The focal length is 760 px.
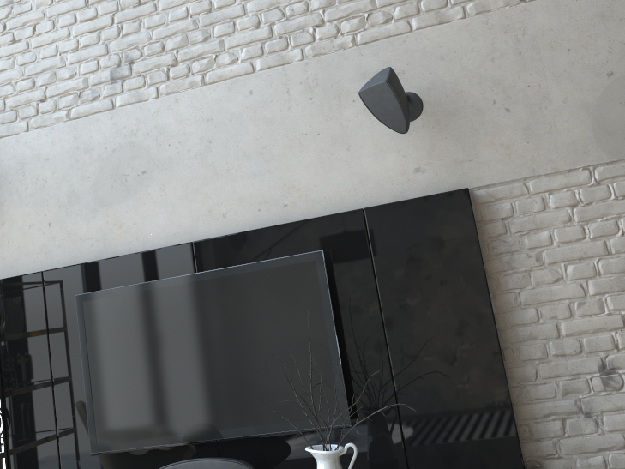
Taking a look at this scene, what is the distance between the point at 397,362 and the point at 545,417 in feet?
2.14

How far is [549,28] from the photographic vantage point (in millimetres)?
3307

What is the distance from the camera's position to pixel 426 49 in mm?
3480

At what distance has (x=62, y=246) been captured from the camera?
4.07 metres

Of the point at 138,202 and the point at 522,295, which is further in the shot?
the point at 138,202

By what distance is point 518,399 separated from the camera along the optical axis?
10.9 feet

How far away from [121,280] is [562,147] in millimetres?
2210

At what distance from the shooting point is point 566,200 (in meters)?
3.28

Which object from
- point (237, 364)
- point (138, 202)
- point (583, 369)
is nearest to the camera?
point (583, 369)

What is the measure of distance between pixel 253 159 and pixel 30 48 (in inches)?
60.5

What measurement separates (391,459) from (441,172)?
1270 mm

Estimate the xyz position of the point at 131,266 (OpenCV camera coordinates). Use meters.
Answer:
(-0.90, 0.16, 3.83)

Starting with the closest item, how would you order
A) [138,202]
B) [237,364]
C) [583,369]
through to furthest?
1. [583,369]
2. [237,364]
3. [138,202]

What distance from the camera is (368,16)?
3576mm

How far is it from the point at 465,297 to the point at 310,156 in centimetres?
98

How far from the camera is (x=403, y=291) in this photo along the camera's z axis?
340 cm

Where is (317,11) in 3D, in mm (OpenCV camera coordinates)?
(25, -1101, 3664)

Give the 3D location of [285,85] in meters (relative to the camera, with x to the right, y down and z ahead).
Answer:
(-0.13, -0.74, 3.70)

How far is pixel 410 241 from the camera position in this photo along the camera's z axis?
339cm

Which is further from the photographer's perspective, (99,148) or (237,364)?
(99,148)

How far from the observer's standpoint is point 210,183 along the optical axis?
3811 millimetres

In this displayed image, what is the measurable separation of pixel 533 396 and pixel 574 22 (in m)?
1.63

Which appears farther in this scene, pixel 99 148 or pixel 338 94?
pixel 99 148
